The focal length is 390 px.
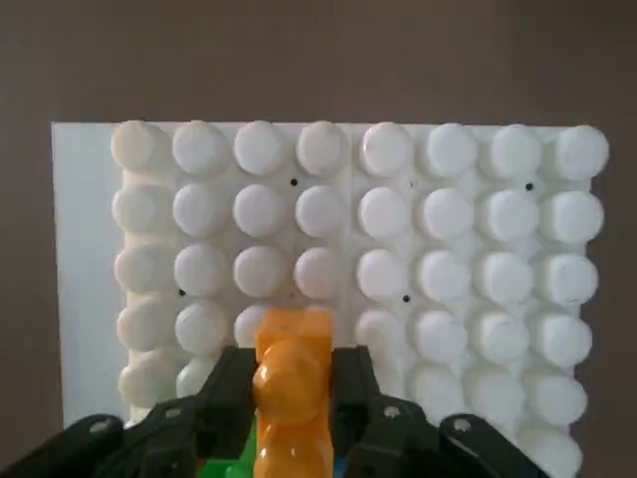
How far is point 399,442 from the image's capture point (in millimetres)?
87

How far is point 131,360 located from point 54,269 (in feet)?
0.247

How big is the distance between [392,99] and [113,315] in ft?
0.676

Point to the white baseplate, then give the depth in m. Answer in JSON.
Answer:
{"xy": [80, 260], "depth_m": 0.225}

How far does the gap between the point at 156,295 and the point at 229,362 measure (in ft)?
0.311

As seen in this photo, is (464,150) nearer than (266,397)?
No

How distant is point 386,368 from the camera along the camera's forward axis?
0.669ft

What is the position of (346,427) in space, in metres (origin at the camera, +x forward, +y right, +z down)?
(0.108, 0.007, 0.052)

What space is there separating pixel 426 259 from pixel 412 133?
64 mm

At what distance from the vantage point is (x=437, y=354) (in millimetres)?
199

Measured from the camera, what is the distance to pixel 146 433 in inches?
3.66

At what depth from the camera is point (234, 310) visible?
206mm

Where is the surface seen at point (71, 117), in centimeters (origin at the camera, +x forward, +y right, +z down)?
(22.3, -14.6, -7.4)

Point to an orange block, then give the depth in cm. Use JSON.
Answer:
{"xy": [294, 394], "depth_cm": 11.7}

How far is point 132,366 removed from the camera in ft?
0.675

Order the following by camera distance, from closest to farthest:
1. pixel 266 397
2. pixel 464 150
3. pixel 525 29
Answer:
pixel 266 397, pixel 464 150, pixel 525 29

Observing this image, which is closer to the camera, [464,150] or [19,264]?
[464,150]

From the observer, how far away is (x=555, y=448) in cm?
20.0

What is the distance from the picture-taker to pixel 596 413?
23.4cm
